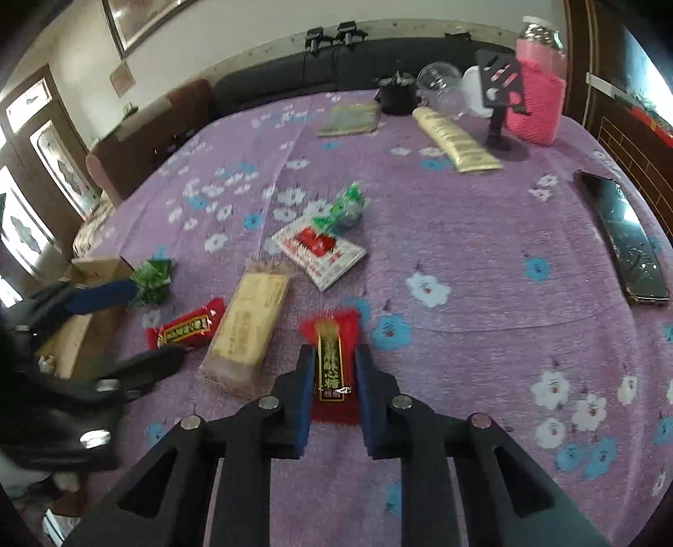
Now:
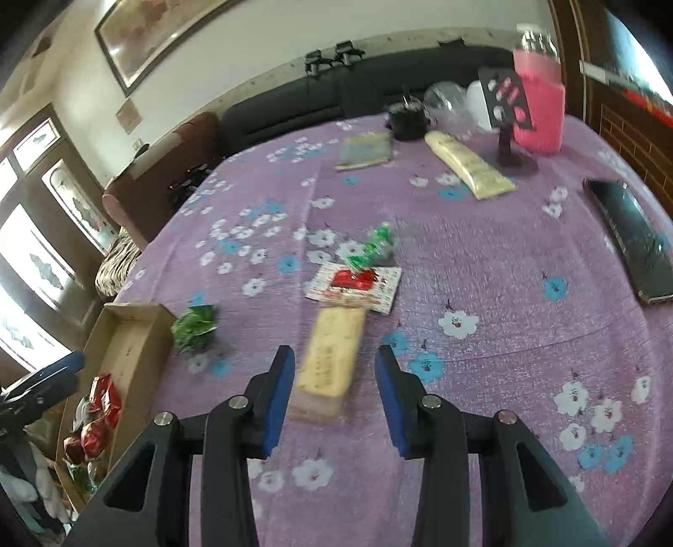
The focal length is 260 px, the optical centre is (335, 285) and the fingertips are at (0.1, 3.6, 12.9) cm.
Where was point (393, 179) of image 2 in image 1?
[374, 147]
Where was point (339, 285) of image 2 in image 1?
[301, 243]
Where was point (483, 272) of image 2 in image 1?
[459, 242]
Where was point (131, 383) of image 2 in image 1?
[84, 336]
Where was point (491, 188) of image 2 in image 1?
[476, 164]
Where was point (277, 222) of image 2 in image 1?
[249, 180]
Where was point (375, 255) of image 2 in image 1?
[343, 215]
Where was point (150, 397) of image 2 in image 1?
[103, 354]
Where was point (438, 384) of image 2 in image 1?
[403, 353]
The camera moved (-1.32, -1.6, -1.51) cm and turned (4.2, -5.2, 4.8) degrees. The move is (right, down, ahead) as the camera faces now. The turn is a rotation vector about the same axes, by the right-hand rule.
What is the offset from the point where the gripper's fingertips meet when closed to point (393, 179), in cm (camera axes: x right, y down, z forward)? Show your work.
In image 1: (374, 147)
Lens distortion: too large to triangulate
Estimated depth ≈ 28.9 cm
Right of the camera ≈ 7.0 cm
Down from the camera ≈ -12.8 cm
From the fingertips = (right, down, depth) − fingertips = (7.0, -12.8, 28.9) − (0.1, 3.6, 12.9) = (6.9, -16.4, 16.0) cm
Between the fingers? no
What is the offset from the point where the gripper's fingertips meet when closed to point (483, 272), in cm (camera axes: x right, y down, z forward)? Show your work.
In image 1: (459, 242)
Lens distortion: too large to triangulate
Estimated depth ≈ 17.6 cm
Right of the camera ≈ 11.3 cm
Down from the camera ≈ -1.0 cm
From the fingertips = (right, down, depth) − fingertips = (11.3, -1.0, 17.6) − (0.1, 3.6, 12.9) = (11.2, -4.6, 4.7) cm
Between the fingers? no
